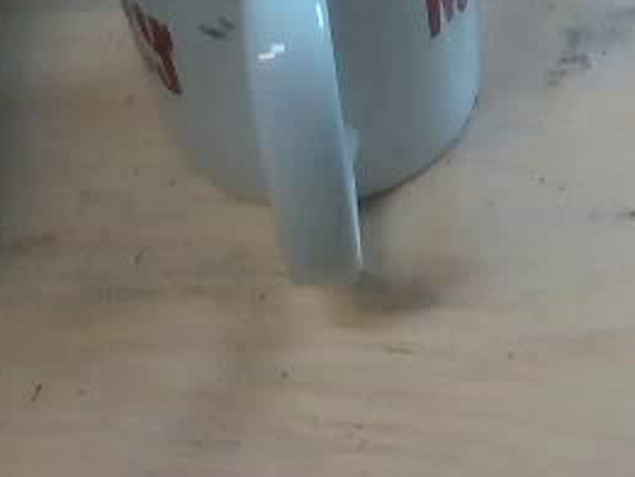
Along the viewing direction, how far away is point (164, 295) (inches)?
approx. 13.6 inches
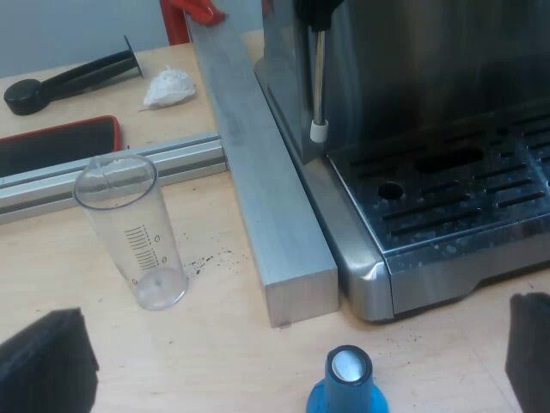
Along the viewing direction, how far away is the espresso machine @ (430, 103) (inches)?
approx. 16.4 inches
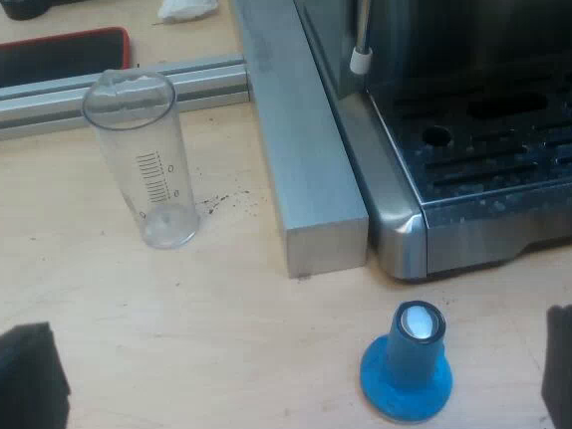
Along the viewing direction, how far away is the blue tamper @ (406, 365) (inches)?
approx. 11.9 inches
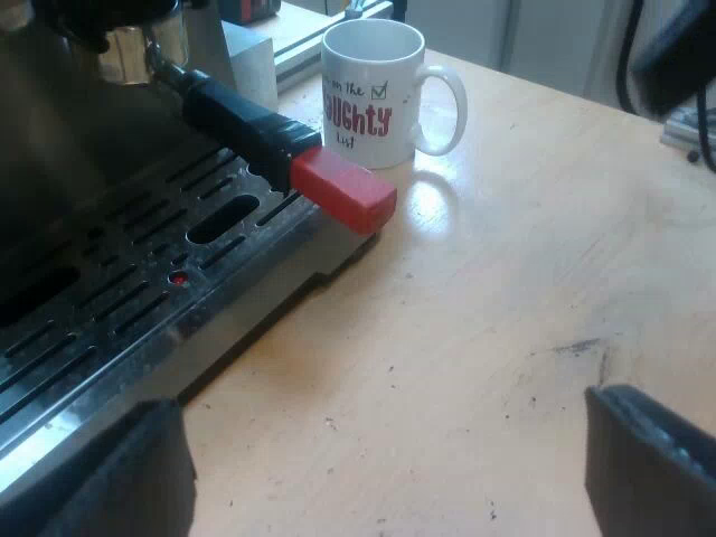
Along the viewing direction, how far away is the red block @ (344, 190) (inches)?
approx. 11.4 inches
